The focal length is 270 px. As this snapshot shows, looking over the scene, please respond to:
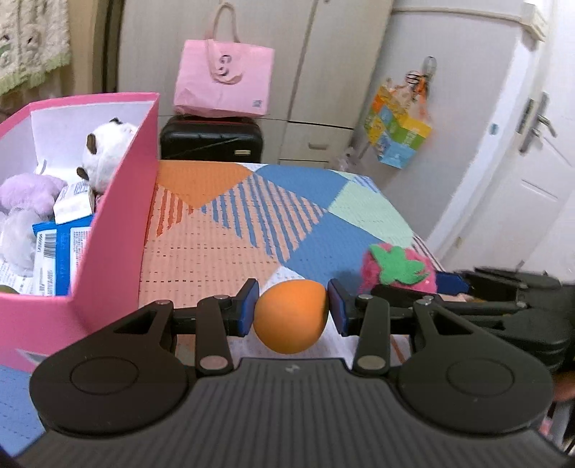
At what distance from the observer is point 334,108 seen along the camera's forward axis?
1098mm

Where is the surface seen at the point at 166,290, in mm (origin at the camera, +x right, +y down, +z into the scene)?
(-102, 56, 200)

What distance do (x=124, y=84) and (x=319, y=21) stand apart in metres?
0.763

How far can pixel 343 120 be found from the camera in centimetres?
115.1

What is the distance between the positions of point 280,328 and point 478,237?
3.192ft

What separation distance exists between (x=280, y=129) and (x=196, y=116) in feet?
1.255

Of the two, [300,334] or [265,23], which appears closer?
[300,334]

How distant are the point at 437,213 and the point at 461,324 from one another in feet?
2.638

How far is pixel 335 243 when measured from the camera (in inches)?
11.67

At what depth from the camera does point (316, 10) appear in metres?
0.778

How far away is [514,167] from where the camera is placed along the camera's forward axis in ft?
2.039

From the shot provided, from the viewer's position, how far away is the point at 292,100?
1.017 metres

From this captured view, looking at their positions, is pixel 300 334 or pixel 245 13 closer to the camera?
pixel 300 334

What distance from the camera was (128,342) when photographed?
0.061 metres

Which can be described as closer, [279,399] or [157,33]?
[279,399]

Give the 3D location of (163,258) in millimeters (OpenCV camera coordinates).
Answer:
(-116, 32, 225)

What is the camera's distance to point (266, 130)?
1.073m
